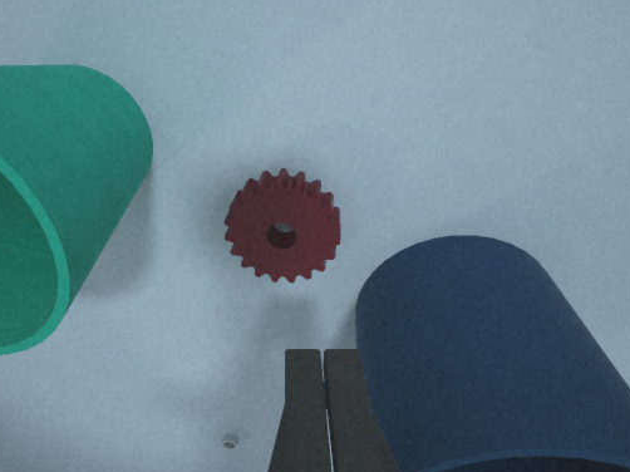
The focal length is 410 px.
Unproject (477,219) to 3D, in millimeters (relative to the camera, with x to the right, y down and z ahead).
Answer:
(66, -7, 175)

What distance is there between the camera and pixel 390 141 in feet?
0.523

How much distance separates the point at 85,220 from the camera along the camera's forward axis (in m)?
0.104

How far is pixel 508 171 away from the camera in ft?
0.536

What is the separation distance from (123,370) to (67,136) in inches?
7.00

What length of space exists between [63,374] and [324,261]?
0.188 meters

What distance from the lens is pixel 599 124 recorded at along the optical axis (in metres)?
0.153

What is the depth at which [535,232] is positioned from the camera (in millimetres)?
177

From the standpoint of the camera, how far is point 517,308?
14.0 cm

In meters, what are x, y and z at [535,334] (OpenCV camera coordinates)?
(0.066, 0.029, 0.130)

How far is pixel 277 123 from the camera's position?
15.8 cm

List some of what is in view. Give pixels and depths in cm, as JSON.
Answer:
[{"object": "nut", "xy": [230, 441], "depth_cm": 25.9}, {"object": "mug", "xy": [506, 391], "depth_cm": 11.3}, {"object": "gear", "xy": [288, 209], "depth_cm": 16.1}]

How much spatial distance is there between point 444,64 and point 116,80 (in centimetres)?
12.1

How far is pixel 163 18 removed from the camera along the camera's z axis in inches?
5.51

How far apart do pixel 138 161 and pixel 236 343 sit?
4.53 inches
